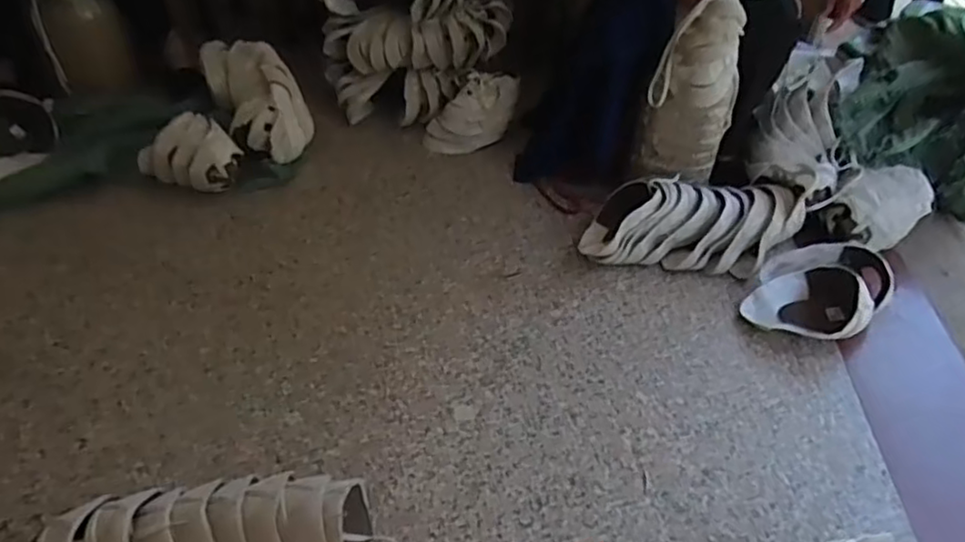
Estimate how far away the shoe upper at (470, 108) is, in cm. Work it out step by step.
Opposite edges: (510, 75), (443, 154)
True size ≈ 25.1 cm
Apparent size = √((510 − 443)² + (154 − 75)²) = 104 px
Focal length ≈ 650 px
Distance from the camera = focal length × true size ÷ apparent size = 650 × 25.1 ÷ 104 = 156.9 cm
